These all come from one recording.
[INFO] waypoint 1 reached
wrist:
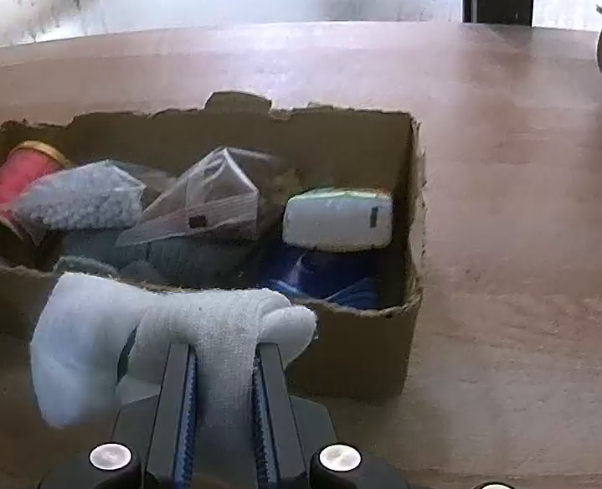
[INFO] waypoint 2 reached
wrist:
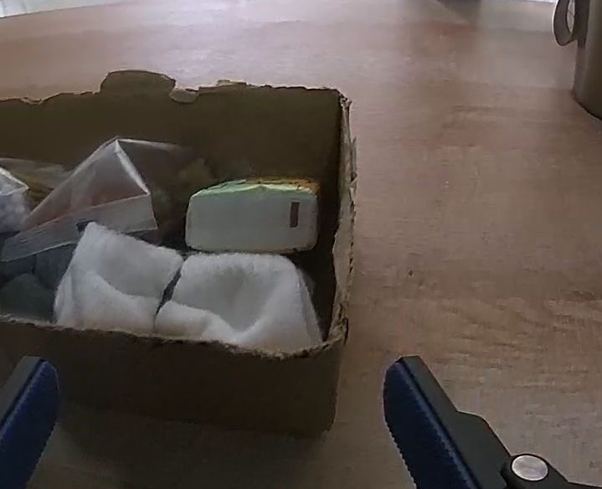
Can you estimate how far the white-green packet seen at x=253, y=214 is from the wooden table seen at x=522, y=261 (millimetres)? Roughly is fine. 136 millimetres
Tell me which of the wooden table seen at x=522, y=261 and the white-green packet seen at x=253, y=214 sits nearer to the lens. the white-green packet
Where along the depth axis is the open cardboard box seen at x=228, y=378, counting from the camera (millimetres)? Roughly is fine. 146 millimetres
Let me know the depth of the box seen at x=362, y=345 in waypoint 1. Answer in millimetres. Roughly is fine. 183 millimetres
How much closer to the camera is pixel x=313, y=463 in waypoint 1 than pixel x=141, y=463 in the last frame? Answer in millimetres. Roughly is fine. 96 millimetres
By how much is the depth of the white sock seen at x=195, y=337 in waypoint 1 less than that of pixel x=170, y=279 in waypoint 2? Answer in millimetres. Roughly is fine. 47 millimetres
